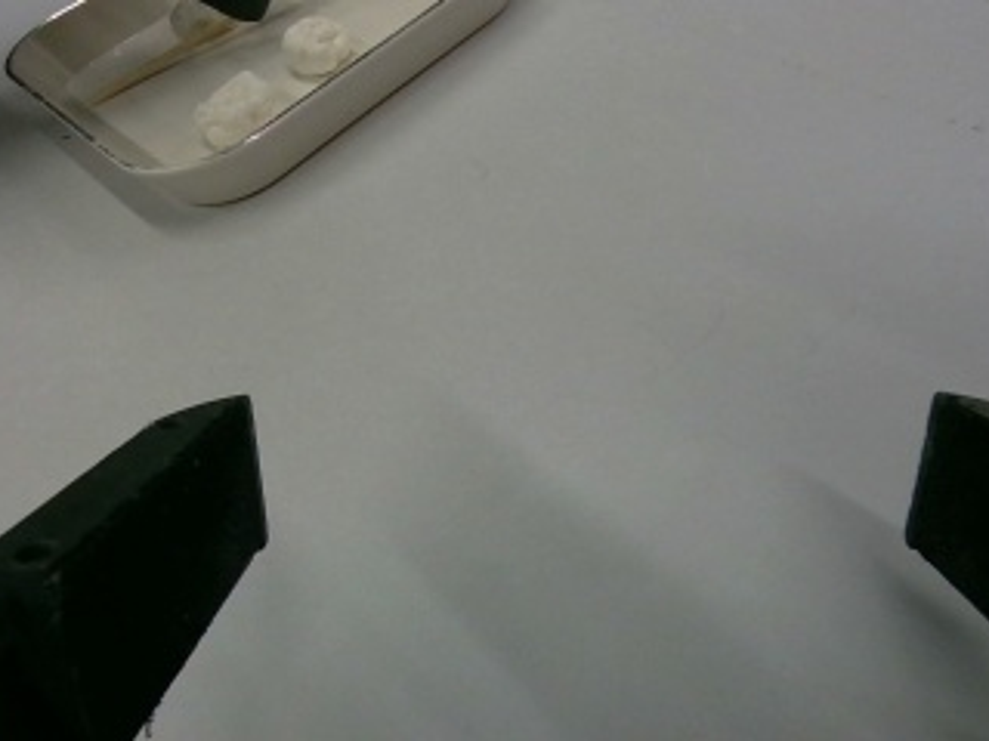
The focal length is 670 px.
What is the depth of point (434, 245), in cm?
16.6
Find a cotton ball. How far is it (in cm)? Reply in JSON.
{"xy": [245, 100], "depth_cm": 19.8}
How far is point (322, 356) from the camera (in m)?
0.152
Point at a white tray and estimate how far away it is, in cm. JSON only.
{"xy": [137, 128], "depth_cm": 22.6}
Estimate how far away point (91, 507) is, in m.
0.061
